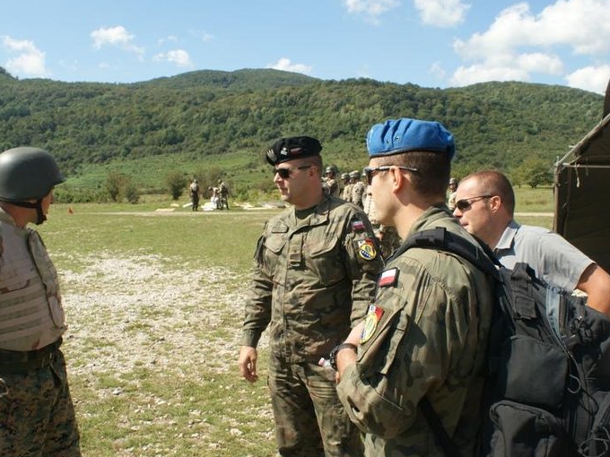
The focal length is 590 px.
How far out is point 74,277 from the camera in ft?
38.9

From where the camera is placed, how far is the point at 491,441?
1.53 meters

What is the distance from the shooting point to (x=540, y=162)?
51769 mm

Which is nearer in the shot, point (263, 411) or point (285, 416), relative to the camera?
point (285, 416)

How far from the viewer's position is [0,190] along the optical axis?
2818 millimetres

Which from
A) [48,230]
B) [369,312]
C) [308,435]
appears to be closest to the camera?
[369,312]

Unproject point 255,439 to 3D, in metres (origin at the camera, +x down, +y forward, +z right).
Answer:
(1.74, 4.79, -0.41)

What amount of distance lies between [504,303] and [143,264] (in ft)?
41.4

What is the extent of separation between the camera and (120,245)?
16704 mm

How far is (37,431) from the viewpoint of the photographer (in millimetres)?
2819

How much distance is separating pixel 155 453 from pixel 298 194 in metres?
2.59

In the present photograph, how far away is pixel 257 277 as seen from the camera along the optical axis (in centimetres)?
359

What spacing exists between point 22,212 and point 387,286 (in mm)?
2065

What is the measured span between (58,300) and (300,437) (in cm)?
149

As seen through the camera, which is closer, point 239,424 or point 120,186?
point 239,424

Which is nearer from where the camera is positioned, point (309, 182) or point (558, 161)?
point (309, 182)

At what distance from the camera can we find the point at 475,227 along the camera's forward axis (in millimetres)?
3236

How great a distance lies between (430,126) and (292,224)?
65.4 inches

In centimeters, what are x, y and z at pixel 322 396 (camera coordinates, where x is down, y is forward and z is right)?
(88, 306, 9)

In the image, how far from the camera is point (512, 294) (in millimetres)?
1640

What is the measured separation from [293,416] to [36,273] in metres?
1.54

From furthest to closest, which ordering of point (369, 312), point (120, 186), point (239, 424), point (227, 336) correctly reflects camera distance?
point (120, 186), point (227, 336), point (239, 424), point (369, 312)

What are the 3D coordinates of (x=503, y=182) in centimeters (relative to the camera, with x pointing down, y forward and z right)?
(-26, 327, 111)
